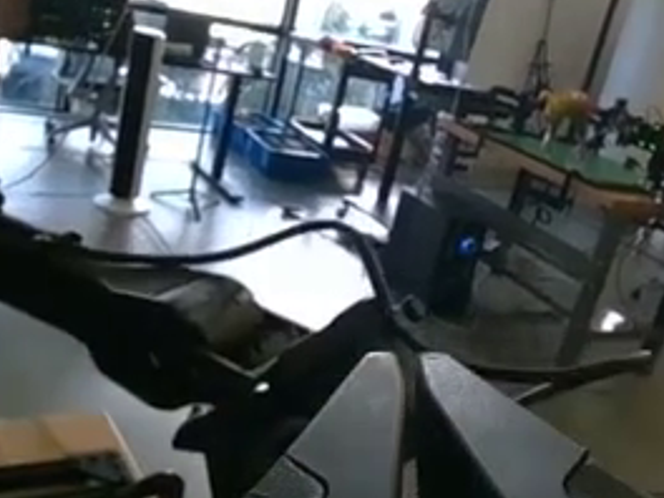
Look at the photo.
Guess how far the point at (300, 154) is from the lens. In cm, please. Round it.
roughly 507 cm
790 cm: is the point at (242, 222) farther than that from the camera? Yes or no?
no
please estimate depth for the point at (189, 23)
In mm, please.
roughly 4396 mm
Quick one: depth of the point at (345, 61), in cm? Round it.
roughly 514 cm
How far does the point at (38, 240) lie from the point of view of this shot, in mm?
roughly 462 mm
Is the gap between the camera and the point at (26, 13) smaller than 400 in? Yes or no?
yes
